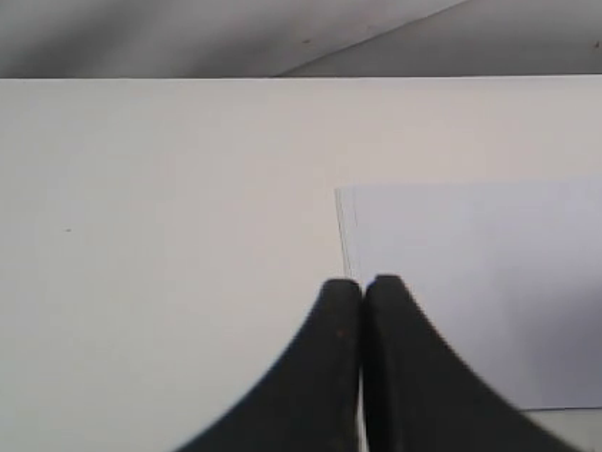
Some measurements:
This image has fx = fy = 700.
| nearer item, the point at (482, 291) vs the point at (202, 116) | point at (482, 291) |
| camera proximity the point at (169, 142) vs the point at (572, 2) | point at (169, 142) |
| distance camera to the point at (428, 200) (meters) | 0.537 |
